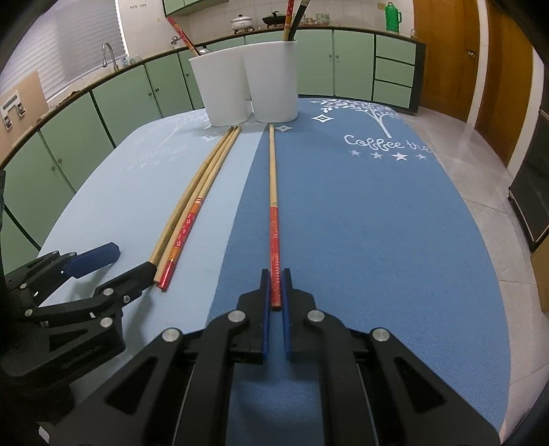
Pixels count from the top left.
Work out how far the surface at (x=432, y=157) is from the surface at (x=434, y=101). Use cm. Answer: approximately 258.7 cm
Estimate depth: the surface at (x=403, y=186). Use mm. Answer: approximately 172 mm
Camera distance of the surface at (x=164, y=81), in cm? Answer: approximately 126.9 cm
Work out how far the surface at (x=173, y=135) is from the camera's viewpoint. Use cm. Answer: approximately 31.0 cm
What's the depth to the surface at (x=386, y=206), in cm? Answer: approximately 16.0 cm
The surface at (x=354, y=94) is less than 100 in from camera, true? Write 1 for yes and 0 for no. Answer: 1
